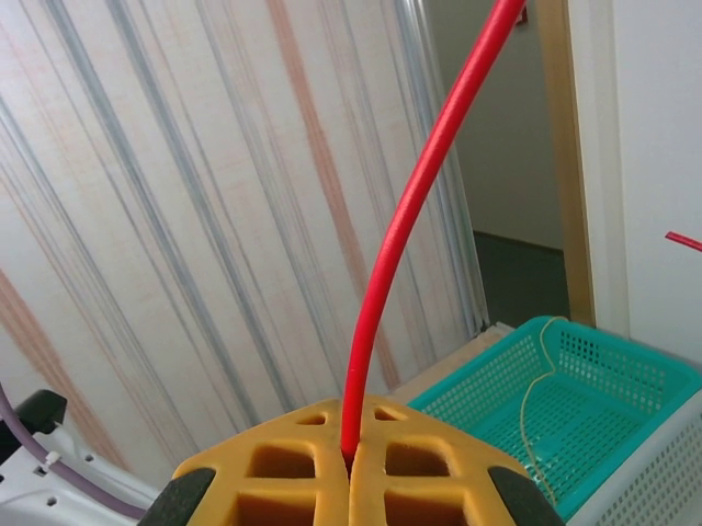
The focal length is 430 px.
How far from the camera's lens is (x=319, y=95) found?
2.439 feet

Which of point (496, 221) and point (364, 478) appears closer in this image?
point (364, 478)

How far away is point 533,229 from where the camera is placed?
2.89m

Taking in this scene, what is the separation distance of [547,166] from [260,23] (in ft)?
7.59

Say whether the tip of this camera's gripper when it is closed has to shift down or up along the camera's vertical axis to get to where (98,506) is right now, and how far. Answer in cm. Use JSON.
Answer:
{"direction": "down", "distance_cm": 13.3}

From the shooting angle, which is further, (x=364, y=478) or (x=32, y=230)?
(x=32, y=230)

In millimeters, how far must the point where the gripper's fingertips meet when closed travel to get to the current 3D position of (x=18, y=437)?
317

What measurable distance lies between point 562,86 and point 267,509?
0.77m

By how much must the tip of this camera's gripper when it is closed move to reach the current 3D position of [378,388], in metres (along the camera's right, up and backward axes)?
(0.066, -0.246, -0.850)

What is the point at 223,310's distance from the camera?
747 mm

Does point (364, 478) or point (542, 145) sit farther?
point (542, 145)

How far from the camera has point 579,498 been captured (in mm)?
469

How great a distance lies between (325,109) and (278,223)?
0.21 m

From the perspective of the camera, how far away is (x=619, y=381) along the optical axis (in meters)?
0.67

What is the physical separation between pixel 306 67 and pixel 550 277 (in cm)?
227.9

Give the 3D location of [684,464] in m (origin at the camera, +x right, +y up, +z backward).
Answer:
(0.404, -0.245, -0.516)

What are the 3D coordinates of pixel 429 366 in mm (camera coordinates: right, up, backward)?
(186, -244, -990)

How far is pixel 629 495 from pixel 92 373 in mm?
743

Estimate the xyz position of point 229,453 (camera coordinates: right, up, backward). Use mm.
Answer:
(-19, -31, -68)

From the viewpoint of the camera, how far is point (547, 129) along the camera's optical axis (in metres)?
2.45

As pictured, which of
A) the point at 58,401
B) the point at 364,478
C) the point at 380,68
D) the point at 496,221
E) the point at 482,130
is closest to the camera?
the point at 364,478

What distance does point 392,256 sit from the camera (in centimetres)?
6.4

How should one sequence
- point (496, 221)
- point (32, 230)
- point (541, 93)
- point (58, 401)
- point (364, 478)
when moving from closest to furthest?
point (364, 478)
point (58, 401)
point (32, 230)
point (541, 93)
point (496, 221)

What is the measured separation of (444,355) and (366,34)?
69.9cm

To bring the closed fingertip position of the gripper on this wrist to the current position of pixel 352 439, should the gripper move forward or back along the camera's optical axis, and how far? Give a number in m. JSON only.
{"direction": "back", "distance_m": 0.023}

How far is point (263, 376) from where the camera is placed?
809 mm

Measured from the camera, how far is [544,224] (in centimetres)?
278.8
